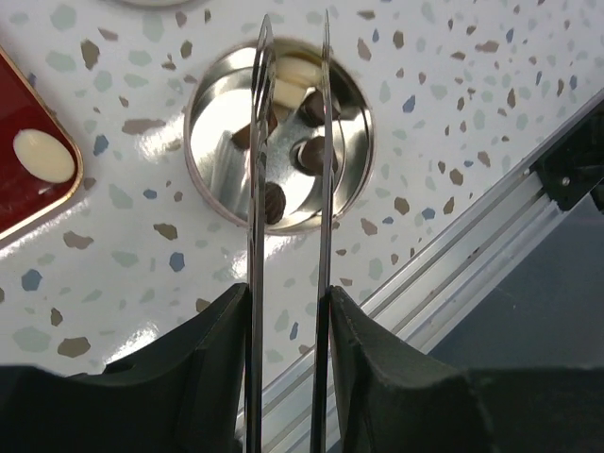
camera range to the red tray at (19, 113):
25.0 centimetres
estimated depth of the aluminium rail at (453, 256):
37.7 centimetres
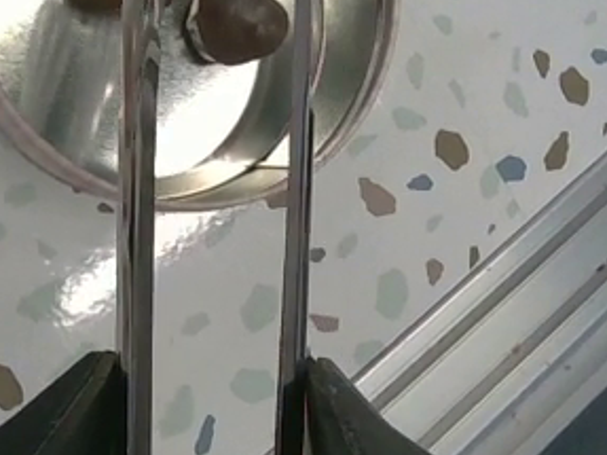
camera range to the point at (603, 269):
38.9 centimetres
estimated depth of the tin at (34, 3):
27.5 centimetres
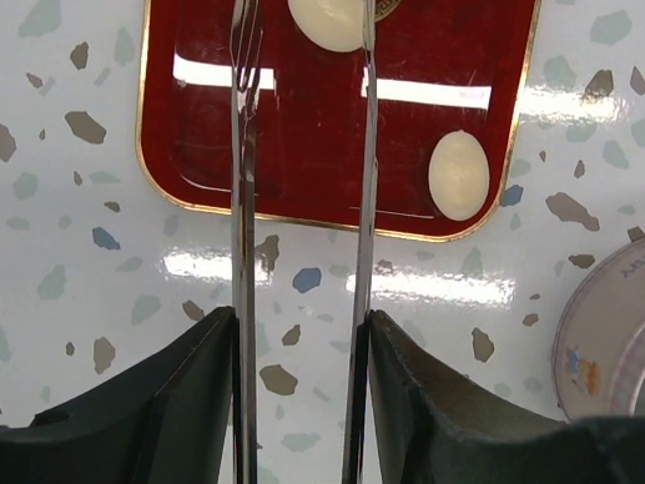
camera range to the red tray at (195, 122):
23.3 centimetres
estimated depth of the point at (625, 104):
23.0 centimetres
